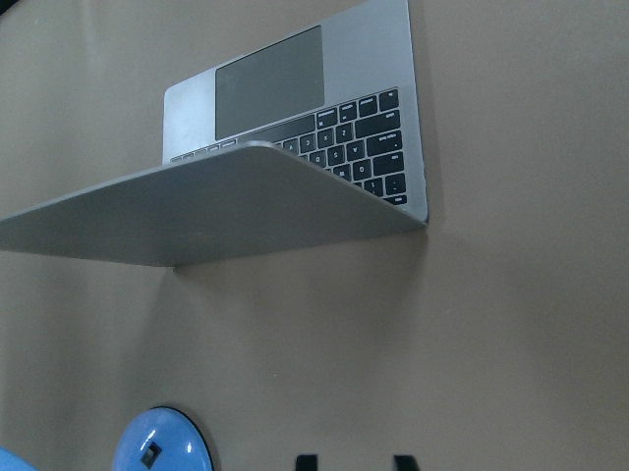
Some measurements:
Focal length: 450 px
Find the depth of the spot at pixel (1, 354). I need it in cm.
67.1 cm

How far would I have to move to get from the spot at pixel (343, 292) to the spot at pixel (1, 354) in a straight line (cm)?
57.9 cm

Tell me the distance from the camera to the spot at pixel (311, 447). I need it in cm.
38.4 cm

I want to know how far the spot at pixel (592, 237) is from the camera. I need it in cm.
29.9 cm

